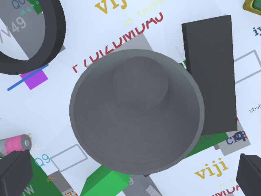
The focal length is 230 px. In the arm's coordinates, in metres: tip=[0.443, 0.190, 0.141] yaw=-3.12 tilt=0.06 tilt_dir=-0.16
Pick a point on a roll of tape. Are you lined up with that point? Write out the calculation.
Roll of tape: pixel (48, 44)
Where the gripper would land: (142, 90)
Gap right in the image ≈ -0.087 m
Gap up in the image ≈ 0.048 m
Image right, in the arm's axes = (cos(yaw), sin(yaw)) = (cos(-3.12), sin(-3.12)) = (-1.000, -0.022)
Image up, in the arm's axes = (-sin(yaw), cos(yaw)) = (0.022, -1.000)
Move = gap right · image right + gap up · image up = -0.087 · (-1.000, -0.022) + 0.048 · (0.022, -1.000) = (0.088, -0.046) m
Goal = tip + move = (0.443, 0.190) + (0.088, -0.046) = (0.531, 0.144) m
Length of the move = √(0.088² + (-0.046)²) = 0.099 m
Lined up (within 0.02 m)? 0.099 ≥ 0.02, so no
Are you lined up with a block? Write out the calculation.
Block: pixel (213, 70)
Where the gripper would land: (142, 90)
Gap right in the image ≈ 0.066 m
Gap up in the image ≈ 0.026 m
Image right, in the arm's axes = (cos(yaw), sin(yaw)) = (cos(-3.12), sin(-3.12)) = (-1.000, -0.022)
Image up, in the arm's axes = (-sin(yaw), cos(yaw)) = (0.022, -1.000)
Move = gap right · image right + gap up · image up = 0.066 · (-1.000, -0.022) + 0.026 · (0.022, -1.000) = (-0.065, -0.027) m
Goal = tip + move = (0.443, 0.190) + (-0.065, -0.027) = (0.378, 0.163) m
Length of the move = √((-0.065)² + (-0.027)²) = 0.070 m
Lined up (within 0.02 m)? 0.070 ≥ 0.02, so no
